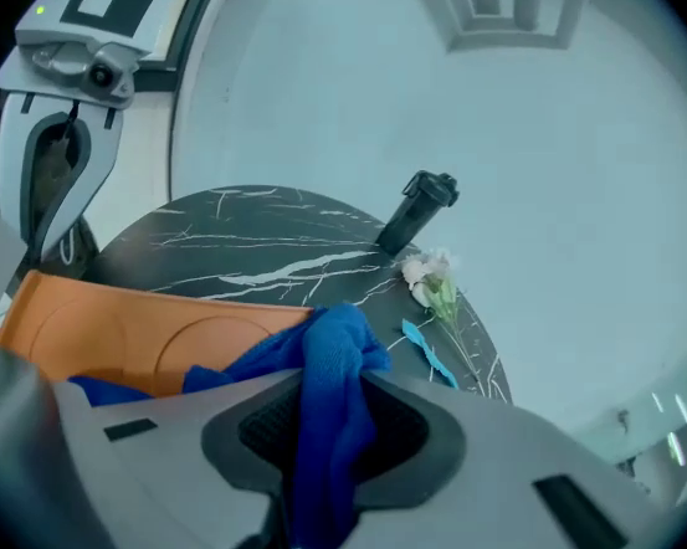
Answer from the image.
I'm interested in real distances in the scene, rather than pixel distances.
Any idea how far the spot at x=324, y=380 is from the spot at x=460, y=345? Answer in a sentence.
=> Measured in 3D, the distance from the spot at x=324, y=380 to the spot at x=460, y=345 is 376 mm.
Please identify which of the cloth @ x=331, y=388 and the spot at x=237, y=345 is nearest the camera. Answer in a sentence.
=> Looking at the cloth @ x=331, y=388 and the spot at x=237, y=345, the camera sits closer to the cloth @ x=331, y=388.
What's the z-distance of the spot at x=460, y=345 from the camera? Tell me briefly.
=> The depth of the spot at x=460, y=345 is 345 mm.
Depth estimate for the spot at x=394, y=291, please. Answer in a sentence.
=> The spot at x=394, y=291 appears at a camera distance of 358 mm.
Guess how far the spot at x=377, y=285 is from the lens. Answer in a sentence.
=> From the viewpoint of this photo, the spot at x=377, y=285 is 344 mm away.
